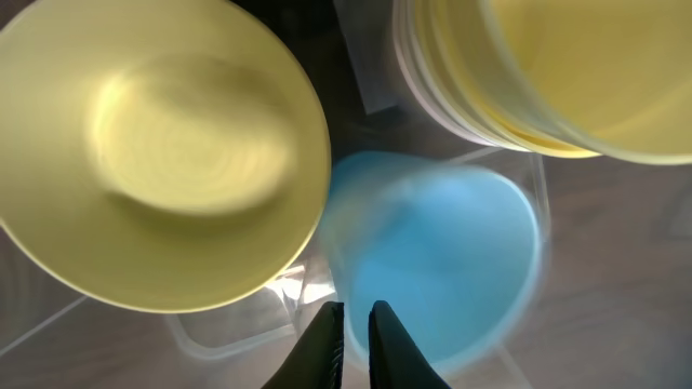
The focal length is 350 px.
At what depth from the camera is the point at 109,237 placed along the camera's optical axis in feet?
0.504

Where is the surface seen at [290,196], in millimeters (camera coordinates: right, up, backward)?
(-28, 0, -169)

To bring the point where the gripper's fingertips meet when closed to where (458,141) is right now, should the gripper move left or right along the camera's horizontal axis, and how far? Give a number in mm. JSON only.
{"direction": "right", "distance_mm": 66}

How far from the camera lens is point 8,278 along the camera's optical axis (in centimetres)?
19.4

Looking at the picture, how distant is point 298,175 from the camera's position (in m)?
0.166

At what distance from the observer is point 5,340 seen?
20.2 cm

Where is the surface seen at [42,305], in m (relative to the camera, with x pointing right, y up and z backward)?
(-0.176, -0.063, -0.200)

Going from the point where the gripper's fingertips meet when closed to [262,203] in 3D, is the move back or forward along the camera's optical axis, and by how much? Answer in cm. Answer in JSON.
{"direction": "forward", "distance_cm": 8.2}

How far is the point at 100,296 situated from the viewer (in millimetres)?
132

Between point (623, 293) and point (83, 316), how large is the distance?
362 millimetres

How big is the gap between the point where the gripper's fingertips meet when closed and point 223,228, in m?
0.103

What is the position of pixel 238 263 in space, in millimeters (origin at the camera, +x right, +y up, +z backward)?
(-50, -31, -158)

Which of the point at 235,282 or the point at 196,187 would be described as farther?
the point at 196,187

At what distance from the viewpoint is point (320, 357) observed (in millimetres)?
67

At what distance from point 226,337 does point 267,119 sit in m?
0.142

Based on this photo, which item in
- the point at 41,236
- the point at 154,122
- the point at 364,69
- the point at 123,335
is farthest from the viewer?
the point at 123,335

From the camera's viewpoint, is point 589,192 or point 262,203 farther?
point 589,192

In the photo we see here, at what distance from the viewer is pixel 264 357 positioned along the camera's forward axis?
0.227m

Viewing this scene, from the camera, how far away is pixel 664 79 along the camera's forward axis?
90mm

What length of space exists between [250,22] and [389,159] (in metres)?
0.106

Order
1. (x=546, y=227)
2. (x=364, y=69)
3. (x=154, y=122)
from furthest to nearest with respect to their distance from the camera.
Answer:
(x=546, y=227)
(x=364, y=69)
(x=154, y=122)

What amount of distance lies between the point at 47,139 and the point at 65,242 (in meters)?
0.041

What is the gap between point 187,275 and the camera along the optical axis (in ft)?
0.507

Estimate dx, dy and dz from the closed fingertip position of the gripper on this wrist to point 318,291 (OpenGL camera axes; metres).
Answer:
(-0.018, -0.027, -0.125)

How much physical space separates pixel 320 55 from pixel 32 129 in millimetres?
127

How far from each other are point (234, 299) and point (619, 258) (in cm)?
26.1

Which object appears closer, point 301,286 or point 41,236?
point 41,236
